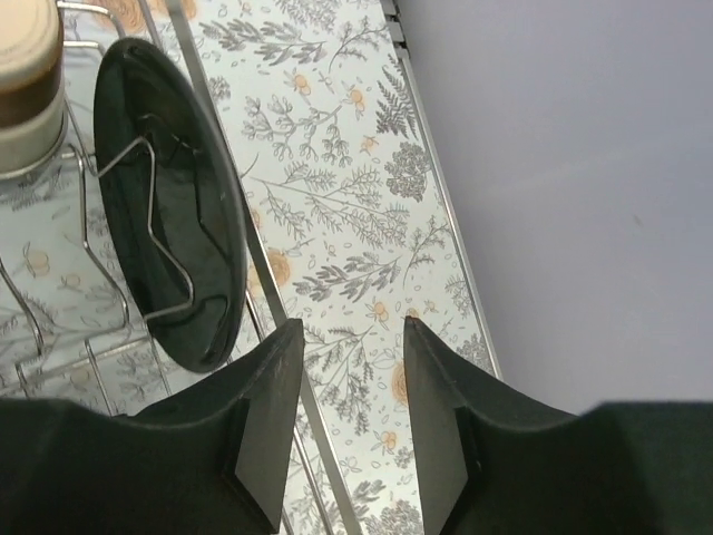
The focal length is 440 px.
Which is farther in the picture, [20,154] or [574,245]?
[574,245]

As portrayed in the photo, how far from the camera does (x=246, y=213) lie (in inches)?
12.53

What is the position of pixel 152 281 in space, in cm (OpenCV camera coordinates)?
(-10.9, 0.5, 23.2)

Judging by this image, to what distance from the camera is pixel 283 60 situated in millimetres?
356

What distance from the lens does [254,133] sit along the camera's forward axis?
1.087ft

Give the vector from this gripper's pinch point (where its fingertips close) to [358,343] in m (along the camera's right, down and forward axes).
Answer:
(0.002, 0.040, 0.211)

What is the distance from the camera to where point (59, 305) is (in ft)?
0.80

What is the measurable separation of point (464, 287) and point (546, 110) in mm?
182

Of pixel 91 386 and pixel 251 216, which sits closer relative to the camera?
pixel 91 386

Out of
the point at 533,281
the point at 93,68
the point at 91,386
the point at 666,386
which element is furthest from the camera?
the point at 533,281

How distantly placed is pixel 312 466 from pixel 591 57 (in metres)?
0.39

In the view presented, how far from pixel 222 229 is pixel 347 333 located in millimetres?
201

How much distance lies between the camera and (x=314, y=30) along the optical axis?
1.244ft

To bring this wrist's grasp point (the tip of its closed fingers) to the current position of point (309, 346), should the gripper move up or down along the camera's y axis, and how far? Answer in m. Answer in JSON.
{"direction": "down", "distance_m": 0.037}

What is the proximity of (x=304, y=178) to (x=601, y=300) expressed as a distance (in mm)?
290

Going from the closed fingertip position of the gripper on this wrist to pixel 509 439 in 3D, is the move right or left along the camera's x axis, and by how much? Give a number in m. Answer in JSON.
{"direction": "right", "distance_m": 0.019}

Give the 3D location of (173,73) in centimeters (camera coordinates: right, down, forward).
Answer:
(-7.2, -7.9, 17.1)

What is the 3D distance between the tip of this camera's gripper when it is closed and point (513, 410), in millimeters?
81

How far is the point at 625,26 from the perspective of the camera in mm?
334

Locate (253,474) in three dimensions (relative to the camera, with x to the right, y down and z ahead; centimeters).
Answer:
(-2.0, 3.9, 8.4)

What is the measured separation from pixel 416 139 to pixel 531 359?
0.26 metres

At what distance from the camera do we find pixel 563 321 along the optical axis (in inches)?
17.08

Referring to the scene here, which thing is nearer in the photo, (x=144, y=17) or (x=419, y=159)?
(x=144, y=17)

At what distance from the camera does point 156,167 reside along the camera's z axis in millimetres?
199

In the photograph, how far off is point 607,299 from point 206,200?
368mm

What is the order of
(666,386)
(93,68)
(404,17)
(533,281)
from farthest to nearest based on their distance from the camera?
1. (404,17)
2. (533,281)
3. (666,386)
4. (93,68)

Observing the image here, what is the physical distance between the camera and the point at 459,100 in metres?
0.46
